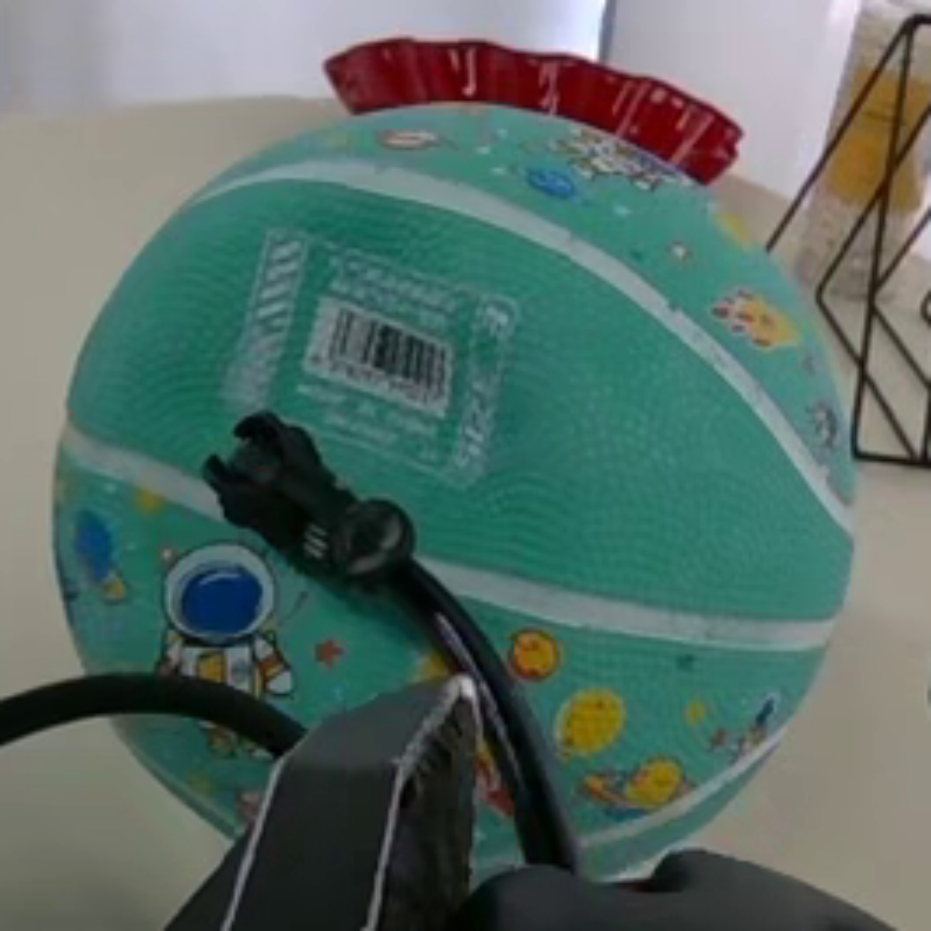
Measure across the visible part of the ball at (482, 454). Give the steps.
True size ≈ 15.4 cm
Endpoints: (105, 303), (842, 600)
Size in pixels = sqrt((842 - 105)^2 + (600 - 303)^2) = 795 px
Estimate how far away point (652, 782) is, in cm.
25.3
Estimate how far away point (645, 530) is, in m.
0.232
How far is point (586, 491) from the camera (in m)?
0.228
